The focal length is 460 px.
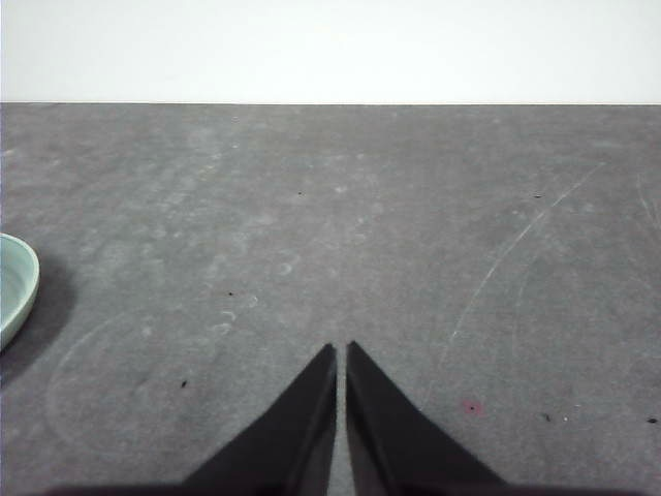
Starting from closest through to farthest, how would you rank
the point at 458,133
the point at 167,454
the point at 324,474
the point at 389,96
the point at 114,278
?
the point at 324,474
the point at 167,454
the point at 114,278
the point at 458,133
the point at 389,96

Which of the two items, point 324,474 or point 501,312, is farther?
point 501,312

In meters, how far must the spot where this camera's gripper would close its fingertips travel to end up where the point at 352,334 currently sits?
0.173

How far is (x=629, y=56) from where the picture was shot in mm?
621

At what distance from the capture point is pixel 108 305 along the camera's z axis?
12.67 inches

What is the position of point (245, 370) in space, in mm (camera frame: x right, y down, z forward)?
(-54, 72, 271)

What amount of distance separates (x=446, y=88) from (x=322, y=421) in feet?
2.116

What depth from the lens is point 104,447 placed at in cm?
23.2

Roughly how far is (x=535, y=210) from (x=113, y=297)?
35.6 centimetres

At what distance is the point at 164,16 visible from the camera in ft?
2.090

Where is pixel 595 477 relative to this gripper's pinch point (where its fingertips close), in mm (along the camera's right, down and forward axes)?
(117, 77, 92)

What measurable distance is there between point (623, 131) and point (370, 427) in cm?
62.7

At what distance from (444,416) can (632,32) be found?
610mm

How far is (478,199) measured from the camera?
17.31 inches

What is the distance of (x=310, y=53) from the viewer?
650 millimetres

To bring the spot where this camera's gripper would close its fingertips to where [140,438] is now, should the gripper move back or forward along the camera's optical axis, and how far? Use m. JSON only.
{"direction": "forward", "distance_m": 0.113}

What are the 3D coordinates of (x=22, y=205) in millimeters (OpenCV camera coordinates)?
(-304, -40, 448)

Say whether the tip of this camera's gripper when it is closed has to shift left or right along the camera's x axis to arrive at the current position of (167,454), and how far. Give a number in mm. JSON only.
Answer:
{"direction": "left", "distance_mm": 84}

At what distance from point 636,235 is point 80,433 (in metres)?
0.418

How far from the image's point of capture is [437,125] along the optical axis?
2.001ft

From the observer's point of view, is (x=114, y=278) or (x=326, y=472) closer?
(x=326, y=472)

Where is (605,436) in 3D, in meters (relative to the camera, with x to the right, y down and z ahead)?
(0.133, 0.095, 0.233)

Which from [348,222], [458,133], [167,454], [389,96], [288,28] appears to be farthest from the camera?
[389,96]

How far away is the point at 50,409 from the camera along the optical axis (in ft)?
0.823

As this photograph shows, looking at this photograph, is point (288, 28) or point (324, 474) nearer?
point (324, 474)

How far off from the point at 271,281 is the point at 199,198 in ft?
0.519

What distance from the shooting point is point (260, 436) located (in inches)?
3.08
